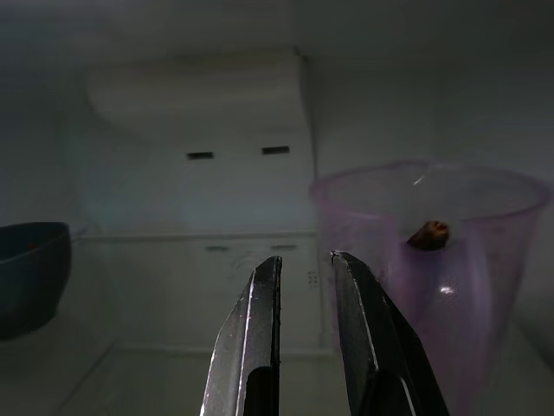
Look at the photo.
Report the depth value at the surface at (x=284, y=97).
279 millimetres
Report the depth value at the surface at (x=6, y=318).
239 millimetres
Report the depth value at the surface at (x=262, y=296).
81 millimetres
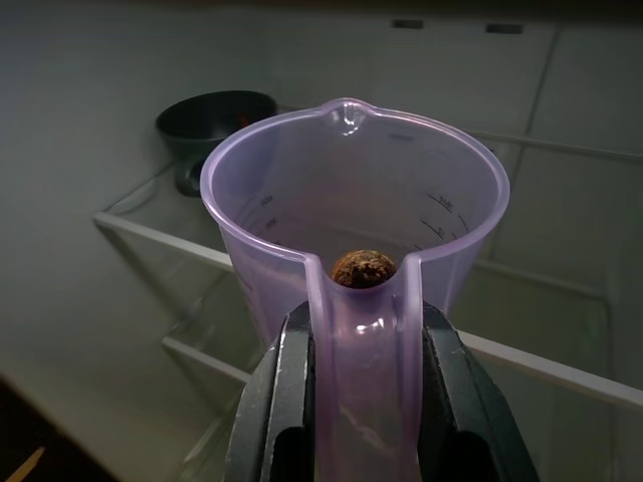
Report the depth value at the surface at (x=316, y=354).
80 millimetres
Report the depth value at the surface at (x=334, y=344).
85 millimetres
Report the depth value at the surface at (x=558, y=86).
365 millimetres
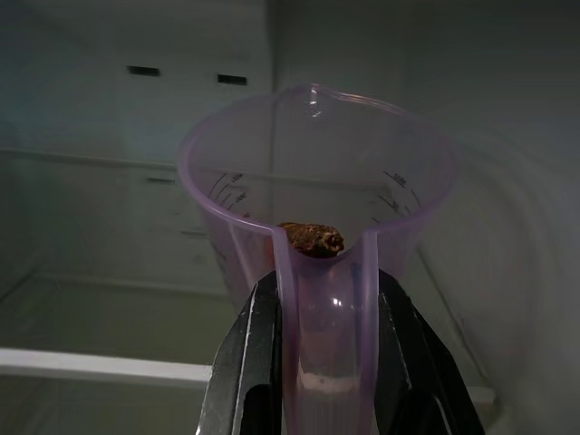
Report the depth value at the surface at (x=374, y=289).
83 millimetres
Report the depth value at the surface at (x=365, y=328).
81 millimetres
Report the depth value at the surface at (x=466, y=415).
62 millimetres
